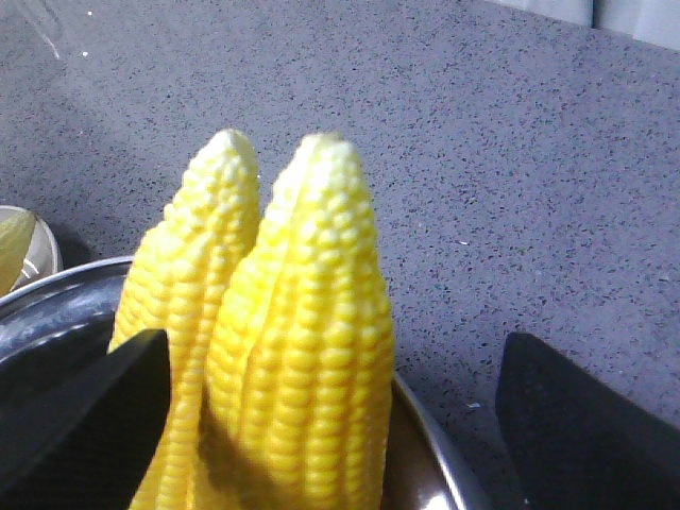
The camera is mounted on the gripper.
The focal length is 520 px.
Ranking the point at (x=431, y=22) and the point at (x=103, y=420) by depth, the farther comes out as the point at (x=431, y=22).
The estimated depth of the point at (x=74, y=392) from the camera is 8.6 cm.
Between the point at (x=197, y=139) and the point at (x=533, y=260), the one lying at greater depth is the point at (x=197, y=139).
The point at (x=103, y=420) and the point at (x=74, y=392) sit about 0.7 cm from each other.
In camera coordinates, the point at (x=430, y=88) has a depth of 39.4 cm.
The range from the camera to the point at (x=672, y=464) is 6.9 cm.
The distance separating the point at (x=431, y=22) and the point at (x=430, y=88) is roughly 8.1 cm.
